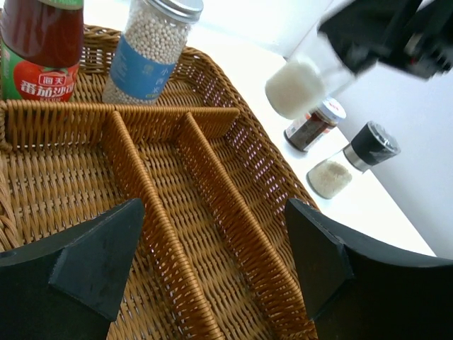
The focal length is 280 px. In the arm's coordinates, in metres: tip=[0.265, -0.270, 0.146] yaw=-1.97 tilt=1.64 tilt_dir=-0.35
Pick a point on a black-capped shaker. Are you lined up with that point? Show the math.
Black-capped shaker: at (354, 159)
Where the gripper would land, going straight down: (140, 283)
Gap right in the picture ≈ 0.257 m
Gap up in the picture ≈ 0.212 m
Picture right, in the arm's axes = (cos(yaw), sin(yaw)) = (cos(-1.97), sin(-1.97)) = (-0.389, -0.921)
Picture up, in the arm's axes = (-sin(yaw), cos(yaw)) = (0.921, -0.389)
Move = gap right · picture right + gap up · picture up = 0.257 · (-0.389, -0.921) + 0.212 · (0.921, -0.389) = (0.095, -0.319) m
New position = tip + move = (0.265, -0.270) + (0.095, -0.319) = (0.360, -0.589) m
Distance to move = √(0.095² + (-0.319)²) = 0.333 m
Lined up (within 0.02 m)? 0.333 ≥ 0.02, so no
